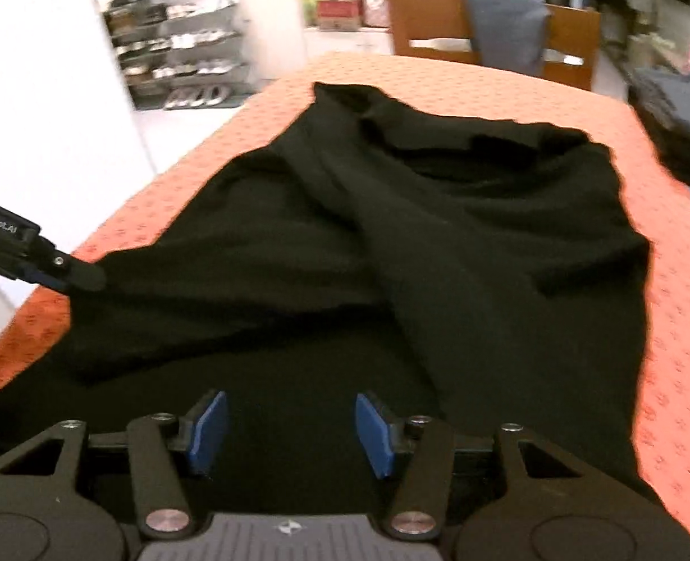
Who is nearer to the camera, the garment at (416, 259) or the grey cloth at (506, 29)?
The garment is nearer.
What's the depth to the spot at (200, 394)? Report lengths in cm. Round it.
24 centimetres, roughly.
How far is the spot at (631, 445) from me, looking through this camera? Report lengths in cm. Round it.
That's 18 centimetres.
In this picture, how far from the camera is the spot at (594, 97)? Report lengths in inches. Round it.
About 22 inches.
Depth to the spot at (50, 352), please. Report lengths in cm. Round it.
Close to 25 centimetres.
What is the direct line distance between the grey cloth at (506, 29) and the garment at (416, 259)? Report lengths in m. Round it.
Straight line: 0.63 metres.
